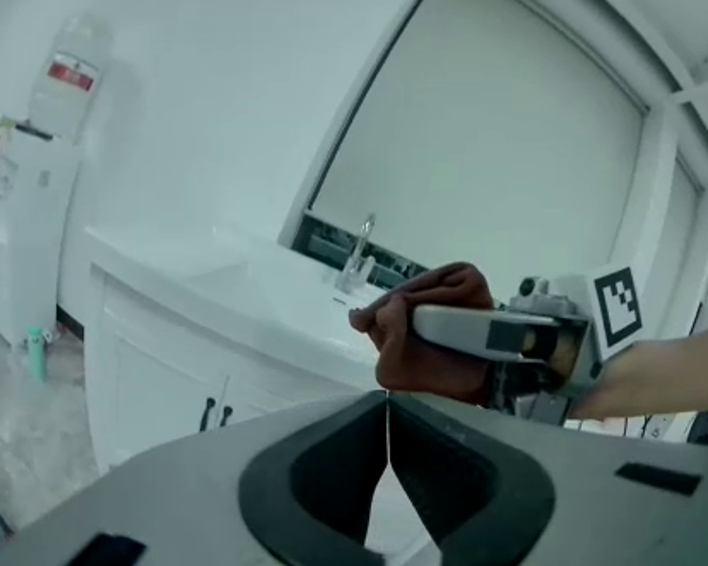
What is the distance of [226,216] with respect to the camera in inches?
32.23

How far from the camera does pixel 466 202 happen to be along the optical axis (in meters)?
0.958

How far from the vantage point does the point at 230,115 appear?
2.488ft

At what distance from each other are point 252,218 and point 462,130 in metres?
0.894

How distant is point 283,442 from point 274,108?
96.9 centimetres

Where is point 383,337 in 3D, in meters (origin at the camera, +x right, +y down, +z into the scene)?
(0.022, 0.040, 0.187)

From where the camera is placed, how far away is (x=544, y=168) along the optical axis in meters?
0.922

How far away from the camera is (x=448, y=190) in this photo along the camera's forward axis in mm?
953

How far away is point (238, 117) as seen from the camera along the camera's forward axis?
760 millimetres

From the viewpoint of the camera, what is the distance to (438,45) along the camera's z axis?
0.849 meters

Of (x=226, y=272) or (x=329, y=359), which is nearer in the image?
(x=329, y=359)

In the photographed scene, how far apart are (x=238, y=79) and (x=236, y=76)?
0.018m

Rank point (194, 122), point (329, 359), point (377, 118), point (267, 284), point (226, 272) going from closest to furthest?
point (329, 359), point (226, 272), point (267, 284), point (194, 122), point (377, 118)

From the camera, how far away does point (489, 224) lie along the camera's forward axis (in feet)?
3.178

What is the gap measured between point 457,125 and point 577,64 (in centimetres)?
92.0

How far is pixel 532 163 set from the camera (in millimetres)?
920

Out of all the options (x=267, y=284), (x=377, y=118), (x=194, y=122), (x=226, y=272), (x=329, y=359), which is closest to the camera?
(x=329, y=359)

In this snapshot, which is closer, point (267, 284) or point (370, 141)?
point (267, 284)

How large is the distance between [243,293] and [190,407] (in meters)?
0.273

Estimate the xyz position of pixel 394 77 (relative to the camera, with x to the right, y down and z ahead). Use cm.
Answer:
(15.2, -85.7, 88.7)

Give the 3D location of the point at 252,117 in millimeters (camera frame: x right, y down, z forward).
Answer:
(-357, -558, 761)

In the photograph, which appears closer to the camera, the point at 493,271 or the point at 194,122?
the point at 194,122

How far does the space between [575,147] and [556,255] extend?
1.836 ft
